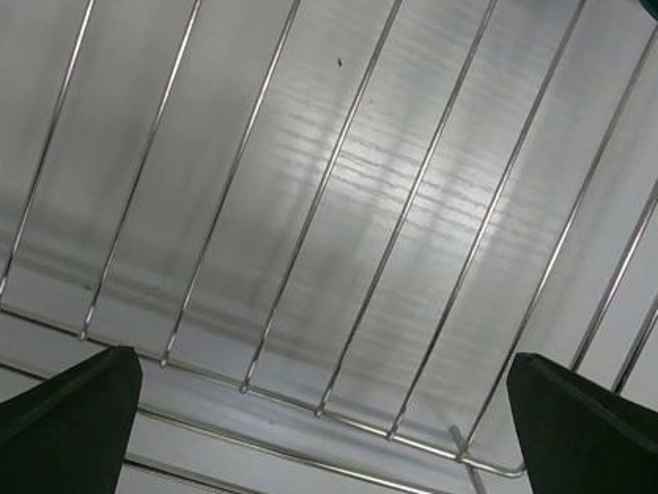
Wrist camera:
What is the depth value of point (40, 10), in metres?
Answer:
0.219 m, roughly.
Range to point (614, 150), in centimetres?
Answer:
About 25.2 cm.
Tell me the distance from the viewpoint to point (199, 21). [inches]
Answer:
Roughly 8.9 in.
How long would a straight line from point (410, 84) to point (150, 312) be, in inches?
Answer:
My estimate is 5.2 in.
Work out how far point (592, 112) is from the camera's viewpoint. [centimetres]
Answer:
Maybe 24.9 cm.
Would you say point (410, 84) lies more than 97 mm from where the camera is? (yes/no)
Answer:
Yes
